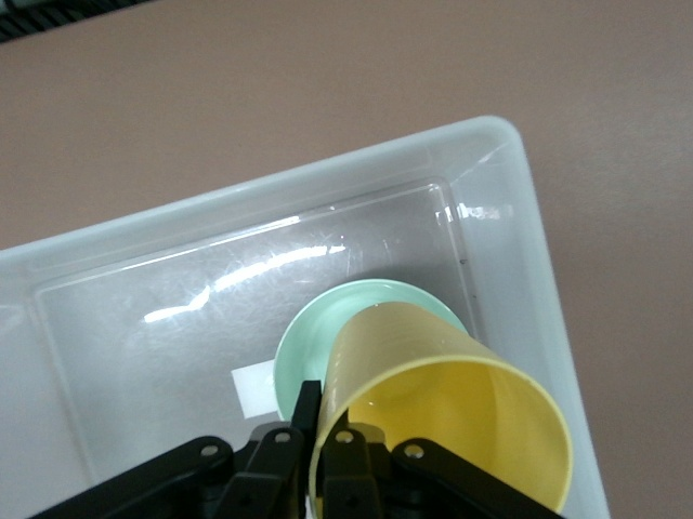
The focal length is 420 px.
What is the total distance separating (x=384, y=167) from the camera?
21.1cm

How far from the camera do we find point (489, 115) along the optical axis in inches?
10.90

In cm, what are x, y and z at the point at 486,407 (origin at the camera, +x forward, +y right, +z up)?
(17.5, 5.7, -6.0)

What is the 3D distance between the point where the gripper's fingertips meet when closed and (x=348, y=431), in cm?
4.6

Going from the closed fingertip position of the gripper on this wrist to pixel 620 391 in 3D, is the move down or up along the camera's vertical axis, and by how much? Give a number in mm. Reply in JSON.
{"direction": "down", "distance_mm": 26}

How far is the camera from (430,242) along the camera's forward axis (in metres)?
0.283

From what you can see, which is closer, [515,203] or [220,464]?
[220,464]

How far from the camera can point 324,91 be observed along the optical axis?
278 millimetres

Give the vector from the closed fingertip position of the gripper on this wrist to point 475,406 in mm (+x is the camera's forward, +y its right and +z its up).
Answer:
(17, 65, 0)

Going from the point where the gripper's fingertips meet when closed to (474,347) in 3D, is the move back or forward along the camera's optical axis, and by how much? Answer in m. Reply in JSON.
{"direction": "back", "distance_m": 0.027}

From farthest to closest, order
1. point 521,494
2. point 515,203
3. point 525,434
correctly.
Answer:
1. point 515,203
2. point 525,434
3. point 521,494

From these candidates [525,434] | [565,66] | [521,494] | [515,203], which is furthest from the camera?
[565,66]

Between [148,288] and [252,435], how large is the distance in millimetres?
197

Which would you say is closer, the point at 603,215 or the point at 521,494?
the point at 521,494

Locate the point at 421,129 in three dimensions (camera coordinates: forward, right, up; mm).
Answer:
(279, 48, 90)

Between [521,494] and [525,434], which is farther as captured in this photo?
[525,434]

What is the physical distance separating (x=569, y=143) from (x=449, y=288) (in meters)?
0.125

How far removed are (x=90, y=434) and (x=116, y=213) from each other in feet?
0.514

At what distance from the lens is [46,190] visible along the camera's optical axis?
28.5 centimetres

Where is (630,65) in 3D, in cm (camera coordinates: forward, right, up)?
(27.4, 18.5, 13.1)

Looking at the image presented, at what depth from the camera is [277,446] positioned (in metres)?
0.114

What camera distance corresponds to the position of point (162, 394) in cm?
29.2

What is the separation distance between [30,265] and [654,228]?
383mm

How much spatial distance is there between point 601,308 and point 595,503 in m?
0.135

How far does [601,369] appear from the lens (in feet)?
0.941

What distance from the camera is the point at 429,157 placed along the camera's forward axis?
0.215m

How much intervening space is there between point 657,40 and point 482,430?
0.915 ft
